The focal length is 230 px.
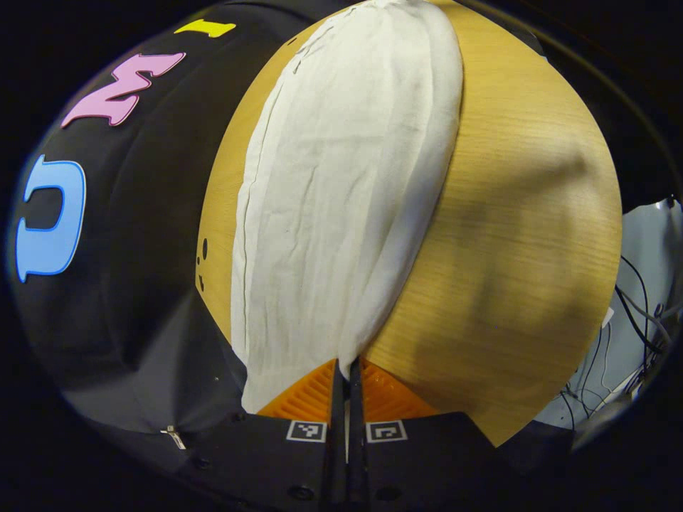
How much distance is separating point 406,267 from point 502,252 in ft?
0.169

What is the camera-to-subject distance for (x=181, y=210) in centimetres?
54.1

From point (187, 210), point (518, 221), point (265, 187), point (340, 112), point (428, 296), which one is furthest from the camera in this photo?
point (187, 210)

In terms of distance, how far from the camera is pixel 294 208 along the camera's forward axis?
19.2cm

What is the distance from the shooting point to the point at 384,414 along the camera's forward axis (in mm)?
75

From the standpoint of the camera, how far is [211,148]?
0.541 meters

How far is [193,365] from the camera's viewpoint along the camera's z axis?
1.545ft

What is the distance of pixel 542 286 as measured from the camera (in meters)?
0.069

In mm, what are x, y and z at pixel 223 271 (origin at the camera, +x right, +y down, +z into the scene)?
(-214, 30, 371)

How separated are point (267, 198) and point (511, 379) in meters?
0.259

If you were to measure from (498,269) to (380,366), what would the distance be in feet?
0.318

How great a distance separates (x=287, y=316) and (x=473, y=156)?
0.643ft

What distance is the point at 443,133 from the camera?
0.323 feet

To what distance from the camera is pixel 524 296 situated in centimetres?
7.6

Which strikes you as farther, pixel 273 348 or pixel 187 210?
pixel 187 210

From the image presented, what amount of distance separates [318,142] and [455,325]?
0.186 metres

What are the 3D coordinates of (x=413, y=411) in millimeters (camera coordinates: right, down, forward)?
(31, 78, 75)

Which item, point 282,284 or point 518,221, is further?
point 282,284

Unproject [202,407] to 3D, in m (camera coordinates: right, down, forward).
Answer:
(-0.376, 0.452, 0.386)

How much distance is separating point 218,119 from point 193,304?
63.9cm

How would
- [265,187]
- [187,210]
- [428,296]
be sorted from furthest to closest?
1. [187,210]
2. [265,187]
3. [428,296]

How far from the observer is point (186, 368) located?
1.477 feet
